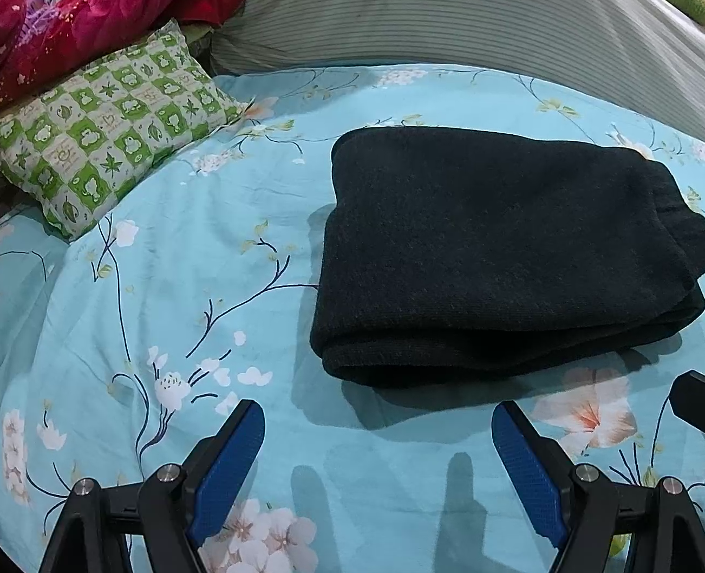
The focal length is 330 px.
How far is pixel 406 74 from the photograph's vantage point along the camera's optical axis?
0.453 meters

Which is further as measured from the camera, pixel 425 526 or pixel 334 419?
pixel 334 419

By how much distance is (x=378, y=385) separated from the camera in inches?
6.12

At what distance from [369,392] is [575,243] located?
12.7 centimetres

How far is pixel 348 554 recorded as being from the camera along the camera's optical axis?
104mm

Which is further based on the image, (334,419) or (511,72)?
(511,72)

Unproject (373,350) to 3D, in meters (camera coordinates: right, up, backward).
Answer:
(0.008, -0.024, -0.126)

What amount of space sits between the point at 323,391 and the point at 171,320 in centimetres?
11.3

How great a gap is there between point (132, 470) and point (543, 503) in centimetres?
18.5

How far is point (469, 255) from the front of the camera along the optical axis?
137 mm

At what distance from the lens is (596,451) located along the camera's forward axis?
118mm

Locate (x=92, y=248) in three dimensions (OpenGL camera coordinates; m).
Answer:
(-0.243, 0.041, -0.243)

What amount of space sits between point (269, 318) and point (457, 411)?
0.388 ft

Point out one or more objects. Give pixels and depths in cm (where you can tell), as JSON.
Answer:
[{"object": "light blue floral bedsheet", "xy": [167, 274], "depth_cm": 22.3}, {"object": "black pants", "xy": [493, 258], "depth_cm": 13.6}, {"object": "green checked pillow", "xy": [109, 123]}]

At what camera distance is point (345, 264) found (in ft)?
0.454

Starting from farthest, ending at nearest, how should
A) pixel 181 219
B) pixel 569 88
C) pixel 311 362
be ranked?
1. pixel 569 88
2. pixel 181 219
3. pixel 311 362

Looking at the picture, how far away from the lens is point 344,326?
0.125m

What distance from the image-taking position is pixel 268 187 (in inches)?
11.63
